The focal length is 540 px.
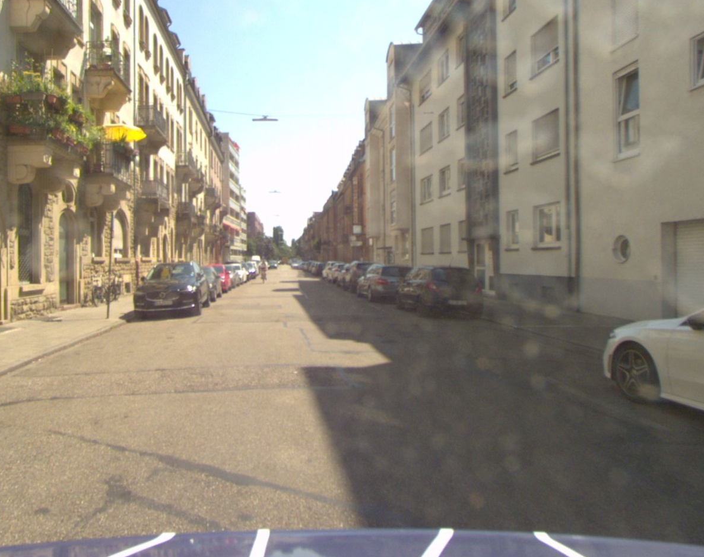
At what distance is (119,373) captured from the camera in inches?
311

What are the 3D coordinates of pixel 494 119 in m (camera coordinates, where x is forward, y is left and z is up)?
(21.26, -5.07, 5.97)

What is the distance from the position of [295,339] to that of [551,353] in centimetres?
478

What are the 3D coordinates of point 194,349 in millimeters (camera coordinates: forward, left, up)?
(9977, 3064, -1344)

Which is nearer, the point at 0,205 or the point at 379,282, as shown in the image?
the point at 0,205

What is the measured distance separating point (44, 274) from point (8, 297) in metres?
2.31

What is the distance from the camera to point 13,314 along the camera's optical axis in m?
12.0

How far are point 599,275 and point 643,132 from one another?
149 inches

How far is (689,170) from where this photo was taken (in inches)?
487

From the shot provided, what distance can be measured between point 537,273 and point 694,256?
606cm

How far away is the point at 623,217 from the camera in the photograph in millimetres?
14486

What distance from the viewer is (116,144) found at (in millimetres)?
17407

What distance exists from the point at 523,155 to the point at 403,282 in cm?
640

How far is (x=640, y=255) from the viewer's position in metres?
13.9

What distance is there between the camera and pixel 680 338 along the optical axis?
6.03 meters

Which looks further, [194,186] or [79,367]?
[194,186]

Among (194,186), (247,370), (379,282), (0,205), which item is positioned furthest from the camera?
(194,186)

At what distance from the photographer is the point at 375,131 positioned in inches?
1766

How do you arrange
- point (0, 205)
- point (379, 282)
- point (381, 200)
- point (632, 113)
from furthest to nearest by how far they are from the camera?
1. point (381, 200)
2. point (379, 282)
3. point (632, 113)
4. point (0, 205)

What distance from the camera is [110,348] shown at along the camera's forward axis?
10.4m

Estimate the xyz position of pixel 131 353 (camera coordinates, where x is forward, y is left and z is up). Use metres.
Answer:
(9.58, 4.17, -1.41)

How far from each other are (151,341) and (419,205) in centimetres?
2330

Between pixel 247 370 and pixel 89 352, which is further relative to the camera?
pixel 89 352
